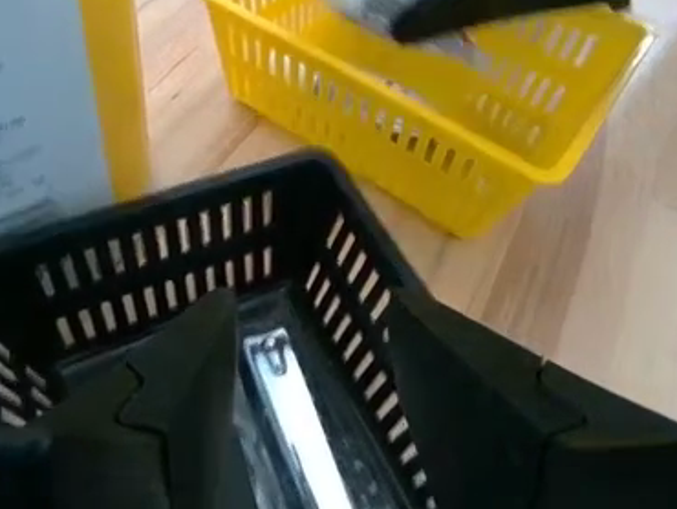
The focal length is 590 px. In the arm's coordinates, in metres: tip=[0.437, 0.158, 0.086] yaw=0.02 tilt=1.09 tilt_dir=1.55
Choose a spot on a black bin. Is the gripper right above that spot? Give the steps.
Black bin: at (150, 220)
Spot straight below the gripper: (276, 467)
Gap right in the image: about -0.039 m
Gap up in the image: about 0.052 m
Image right, in the arm's axes = (cos(yaw), sin(yaw)) = (cos(0.02), sin(0.02)) = (1.000, 0.020)
Image up, in the arm's axes = (-sin(yaw), cos(yaw)) = (-0.020, 1.000)
Move = gap right * image right + gap up * image up = -0.039 * (1.000, 0.020) + 0.052 * (-0.020, 1.000) = (-0.040, 0.051) m
Target = tip + move = (0.437, 0.158) + (-0.040, 0.051) = (0.397, 0.209) m
Length of the move = sqrt((-0.040)^2 + 0.051^2) = 0.065 m
Lined up (within 0.02 m)? 0.065 >= 0.02, so no
